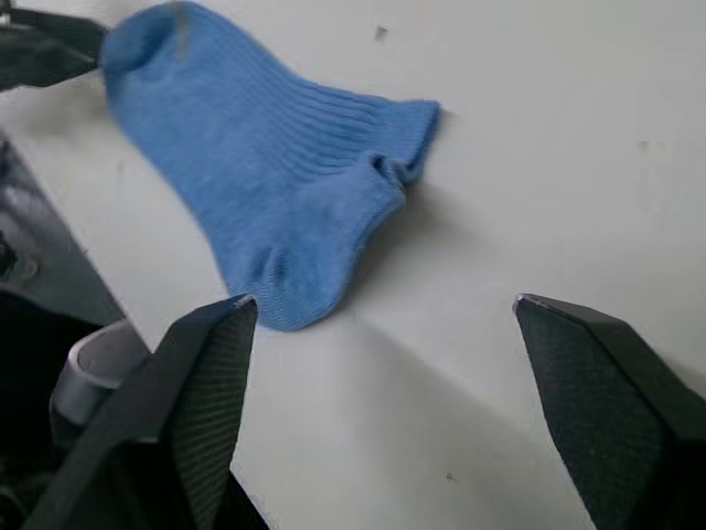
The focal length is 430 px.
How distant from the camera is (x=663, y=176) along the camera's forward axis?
0.371 ft

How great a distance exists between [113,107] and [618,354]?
26.7cm

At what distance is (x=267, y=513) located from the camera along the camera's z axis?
13.4 cm

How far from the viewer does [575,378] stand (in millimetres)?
77

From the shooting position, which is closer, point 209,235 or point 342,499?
point 342,499

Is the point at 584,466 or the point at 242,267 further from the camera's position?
the point at 242,267

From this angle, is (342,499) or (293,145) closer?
(342,499)

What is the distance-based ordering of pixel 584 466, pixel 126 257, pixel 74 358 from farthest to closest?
pixel 74 358 → pixel 126 257 → pixel 584 466

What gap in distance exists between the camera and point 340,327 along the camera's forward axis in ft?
0.458

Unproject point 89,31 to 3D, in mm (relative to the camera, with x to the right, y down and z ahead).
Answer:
(-149, -131, 239)

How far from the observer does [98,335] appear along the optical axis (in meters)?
0.369

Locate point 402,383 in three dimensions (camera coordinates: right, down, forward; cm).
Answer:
(1.4, 3.5, 12.7)

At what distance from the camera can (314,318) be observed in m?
0.140

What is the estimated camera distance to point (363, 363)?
0.133m

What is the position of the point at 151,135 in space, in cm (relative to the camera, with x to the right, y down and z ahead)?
(-10.1, -6.4, 21.3)

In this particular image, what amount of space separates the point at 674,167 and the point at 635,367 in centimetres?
7.5

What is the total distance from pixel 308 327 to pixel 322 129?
2.91 inches

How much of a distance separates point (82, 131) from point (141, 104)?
6.5cm

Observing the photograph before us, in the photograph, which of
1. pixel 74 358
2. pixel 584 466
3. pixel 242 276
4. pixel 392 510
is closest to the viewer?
pixel 584 466

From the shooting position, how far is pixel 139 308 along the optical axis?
18.7cm

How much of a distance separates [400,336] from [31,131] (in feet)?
1.014

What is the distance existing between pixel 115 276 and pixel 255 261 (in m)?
0.090

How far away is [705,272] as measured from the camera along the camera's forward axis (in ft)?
0.336
